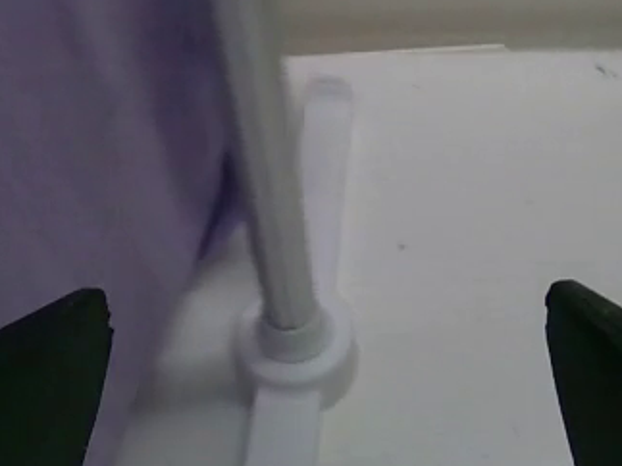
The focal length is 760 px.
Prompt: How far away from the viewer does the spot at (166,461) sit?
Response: 331mm

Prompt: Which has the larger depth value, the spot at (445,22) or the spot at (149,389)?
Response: The spot at (445,22)

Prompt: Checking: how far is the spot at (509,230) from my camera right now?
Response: 408mm

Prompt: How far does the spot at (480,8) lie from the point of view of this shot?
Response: 505mm

